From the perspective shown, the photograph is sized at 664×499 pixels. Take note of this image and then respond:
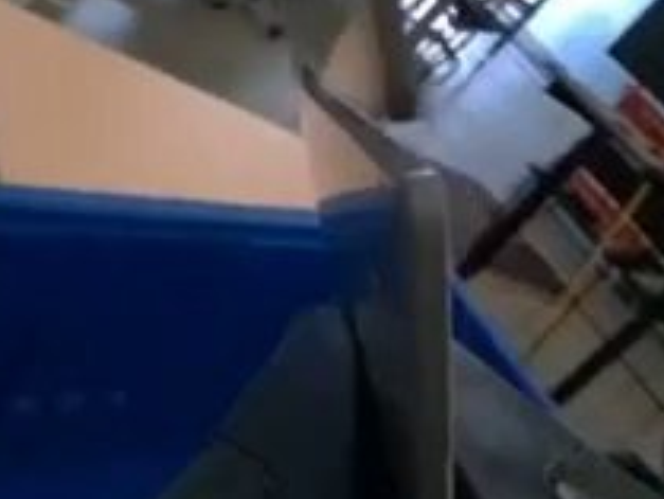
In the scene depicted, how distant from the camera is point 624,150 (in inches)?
104.83

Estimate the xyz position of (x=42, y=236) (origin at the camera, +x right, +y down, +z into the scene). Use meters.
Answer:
(-0.136, -0.006, 0.478)

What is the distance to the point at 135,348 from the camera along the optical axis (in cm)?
58.0

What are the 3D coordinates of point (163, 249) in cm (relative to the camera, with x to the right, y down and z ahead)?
(-8.9, 0.0, 53.6)

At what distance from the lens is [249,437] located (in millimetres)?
77

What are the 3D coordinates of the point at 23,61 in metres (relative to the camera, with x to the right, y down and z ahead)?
(-0.313, -0.190, 1.018)

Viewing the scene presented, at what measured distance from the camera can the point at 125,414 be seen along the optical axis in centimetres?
62.0

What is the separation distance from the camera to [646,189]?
8.159ft

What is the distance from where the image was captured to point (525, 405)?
8.4 cm

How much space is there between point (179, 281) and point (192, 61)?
10.799 feet

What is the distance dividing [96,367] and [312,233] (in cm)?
14.5

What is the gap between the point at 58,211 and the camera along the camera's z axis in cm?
48.4

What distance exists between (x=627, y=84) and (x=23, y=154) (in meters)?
2.208

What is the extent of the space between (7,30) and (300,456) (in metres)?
1.060

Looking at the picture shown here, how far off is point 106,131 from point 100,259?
1.815 ft

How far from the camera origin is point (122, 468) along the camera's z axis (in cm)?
64.8

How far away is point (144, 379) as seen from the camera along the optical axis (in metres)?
0.605
